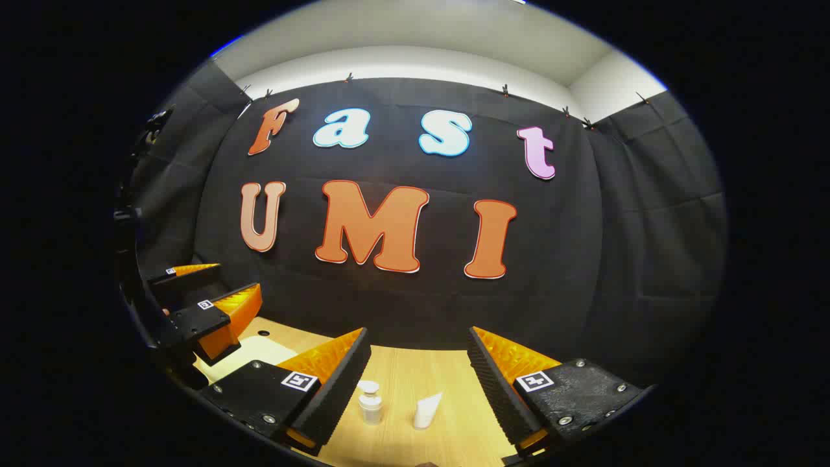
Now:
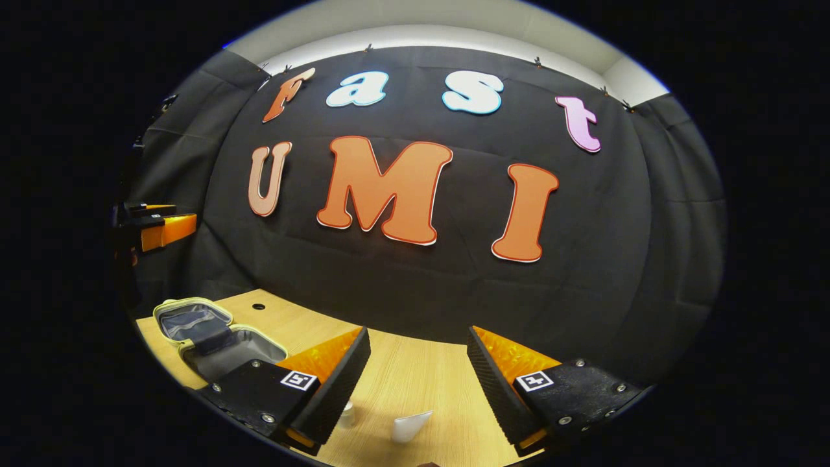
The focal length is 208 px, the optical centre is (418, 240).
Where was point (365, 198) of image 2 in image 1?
[358, 236]
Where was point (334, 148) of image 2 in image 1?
[326, 191]
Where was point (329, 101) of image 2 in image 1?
[316, 140]
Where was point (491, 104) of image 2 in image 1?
[461, 145]
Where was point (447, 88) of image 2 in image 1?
[423, 130]
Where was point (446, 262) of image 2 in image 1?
[427, 284]
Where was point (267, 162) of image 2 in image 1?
[259, 200]
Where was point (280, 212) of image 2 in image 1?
[277, 248]
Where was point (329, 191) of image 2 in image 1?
[325, 231]
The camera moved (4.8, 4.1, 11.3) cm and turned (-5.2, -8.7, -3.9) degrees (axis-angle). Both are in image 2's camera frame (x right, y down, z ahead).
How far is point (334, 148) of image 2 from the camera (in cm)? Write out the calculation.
Same point in image 1: (326, 191)
Lens distortion: too large to triangulate
Estimated depth ≈ 49.7 cm
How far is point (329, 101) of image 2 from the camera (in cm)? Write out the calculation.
Same point in image 1: (316, 140)
Lens distortion: too large to triangulate
Estimated depth ≈ 48.6 cm
